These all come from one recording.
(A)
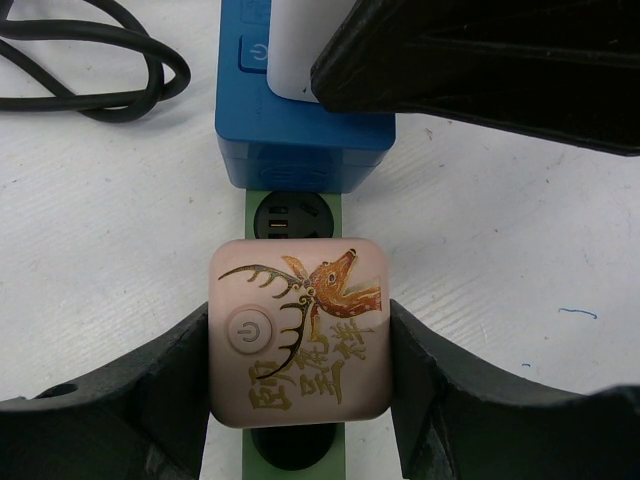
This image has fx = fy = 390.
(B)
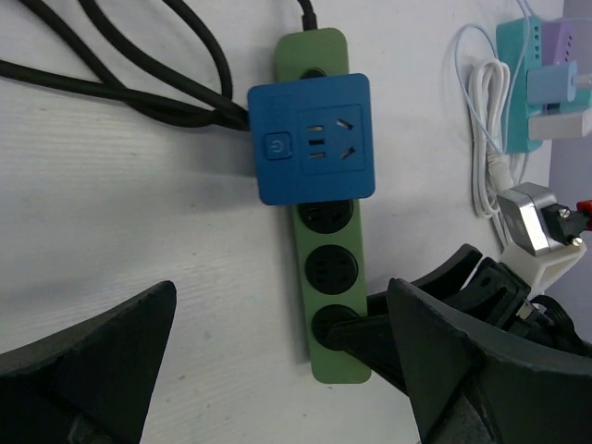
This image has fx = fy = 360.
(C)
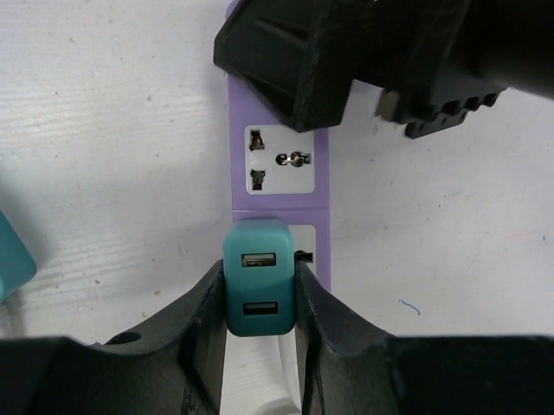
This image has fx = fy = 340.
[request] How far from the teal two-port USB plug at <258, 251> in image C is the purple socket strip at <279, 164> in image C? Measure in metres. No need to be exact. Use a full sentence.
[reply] The real-world distance between the purple socket strip at <279, 164> in image C and the teal two-port USB plug at <258, 251> in image C is approximately 0.06 m.
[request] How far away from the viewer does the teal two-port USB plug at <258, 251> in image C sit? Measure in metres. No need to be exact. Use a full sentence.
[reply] The distance from the camera to the teal two-port USB plug at <258, 251> in image C is 0.12 m.
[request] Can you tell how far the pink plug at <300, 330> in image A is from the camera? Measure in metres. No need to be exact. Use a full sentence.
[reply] The pink plug at <300, 330> in image A has a depth from the camera of 0.12 m.
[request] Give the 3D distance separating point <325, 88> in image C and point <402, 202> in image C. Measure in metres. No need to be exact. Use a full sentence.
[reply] The 3D distance between point <325, 88> in image C and point <402, 202> in image C comes to 0.16 m.
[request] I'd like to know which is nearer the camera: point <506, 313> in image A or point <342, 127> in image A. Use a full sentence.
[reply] Depth-wise, of point <506, 313> in image A and point <342, 127> in image A, the nearer is point <342, 127> in image A.
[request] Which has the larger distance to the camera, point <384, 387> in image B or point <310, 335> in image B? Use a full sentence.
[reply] Comparing point <310, 335> in image B and point <384, 387> in image B, the more distant object is point <384, 387> in image B.
